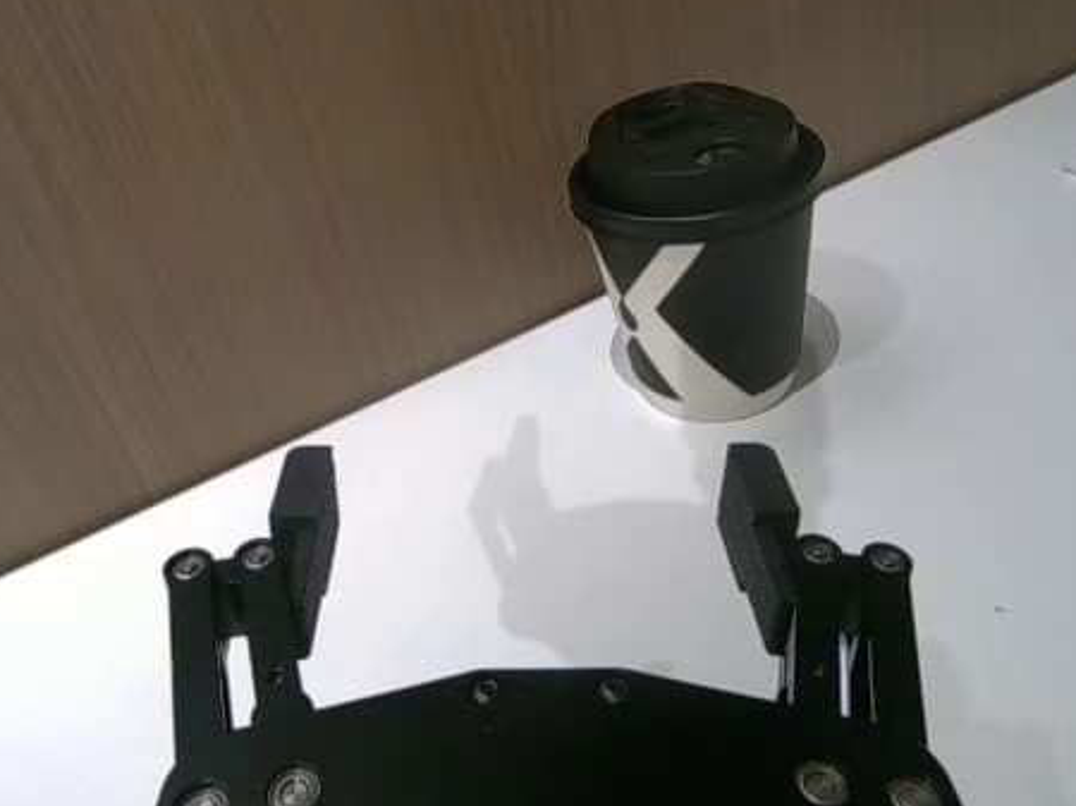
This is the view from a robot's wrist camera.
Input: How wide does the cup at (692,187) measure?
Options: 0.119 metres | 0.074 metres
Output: 0.074 metres
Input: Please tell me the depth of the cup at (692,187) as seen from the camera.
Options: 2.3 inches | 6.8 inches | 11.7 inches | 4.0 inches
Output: 11.7 inches
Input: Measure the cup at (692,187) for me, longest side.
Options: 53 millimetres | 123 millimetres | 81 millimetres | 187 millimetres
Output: 123 millimetres
